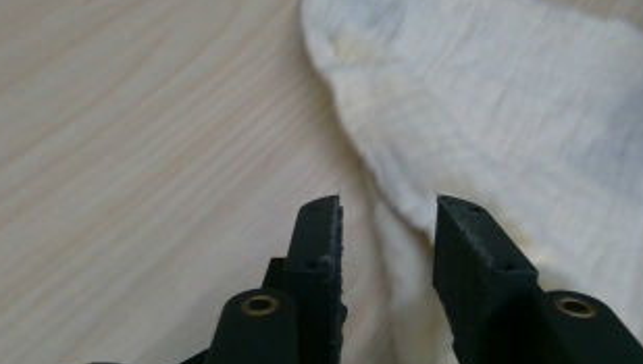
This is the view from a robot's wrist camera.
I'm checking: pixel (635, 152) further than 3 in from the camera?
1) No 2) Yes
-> 2
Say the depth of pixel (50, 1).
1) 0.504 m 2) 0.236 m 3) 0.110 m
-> 2
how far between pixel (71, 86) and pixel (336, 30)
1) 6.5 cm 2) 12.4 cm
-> 2
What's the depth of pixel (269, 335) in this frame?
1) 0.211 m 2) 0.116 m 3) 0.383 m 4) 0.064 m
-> 4
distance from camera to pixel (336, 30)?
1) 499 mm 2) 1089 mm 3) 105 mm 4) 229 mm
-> 4
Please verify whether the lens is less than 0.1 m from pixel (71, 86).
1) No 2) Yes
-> 1
